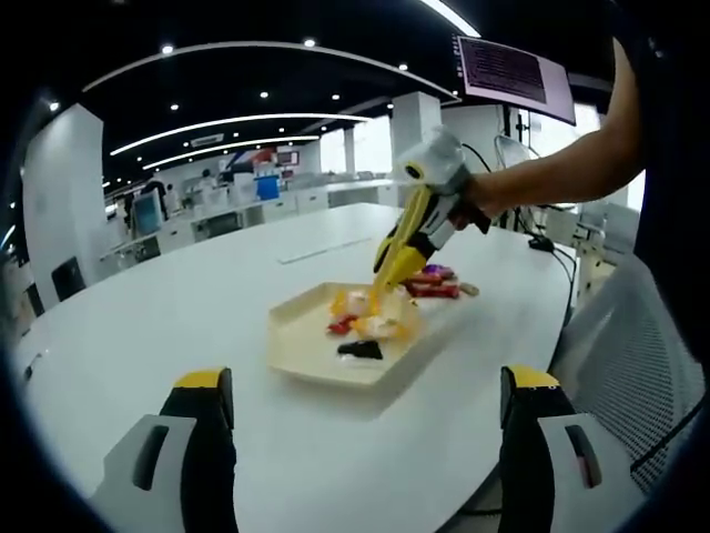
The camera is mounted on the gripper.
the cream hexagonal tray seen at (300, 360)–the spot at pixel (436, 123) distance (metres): 4.936
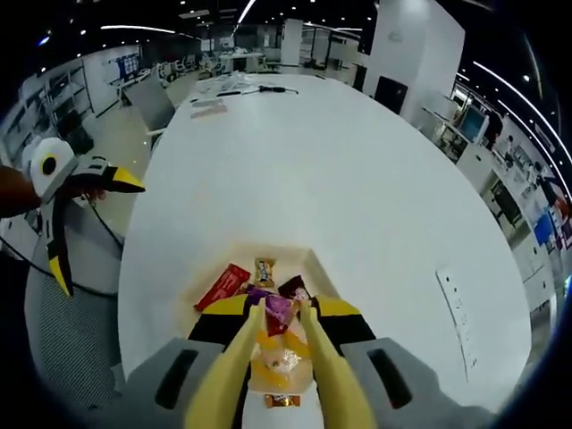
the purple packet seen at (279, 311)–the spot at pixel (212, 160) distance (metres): 0.370
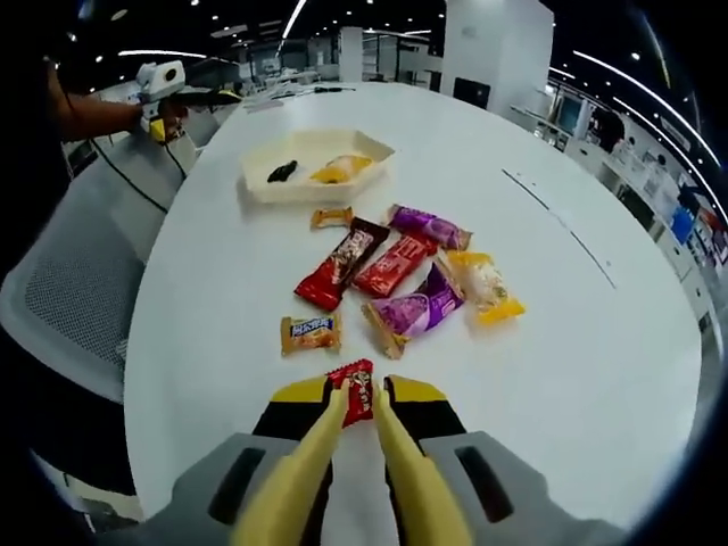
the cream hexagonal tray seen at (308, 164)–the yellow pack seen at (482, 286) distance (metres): 0.291
